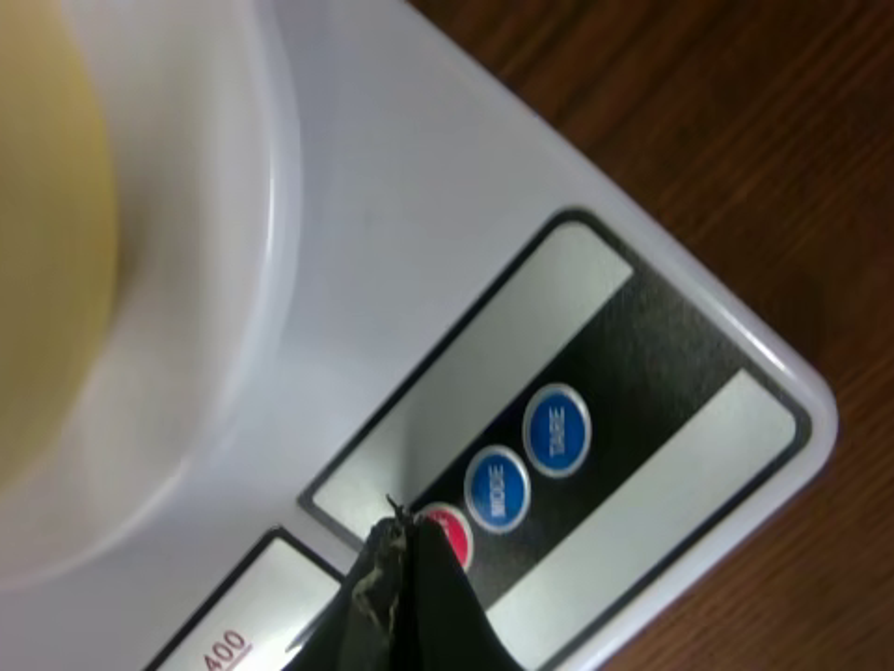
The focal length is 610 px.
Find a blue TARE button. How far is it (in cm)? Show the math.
Position in the image: (496, 478)
Endpoints: (464, 489), (529, 489)
Apparent size = 529 - 464 = 65 px
True size ≈ 1.1 cm
Distance from the camera = focal length × true size / apparent size = 610 × 1.1 / 65 = 10.3 cm
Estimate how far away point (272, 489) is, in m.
0.106
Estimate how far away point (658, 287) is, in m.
0.094
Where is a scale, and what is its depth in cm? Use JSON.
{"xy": [520, 375], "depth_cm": 9.8}
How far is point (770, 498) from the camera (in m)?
0.101
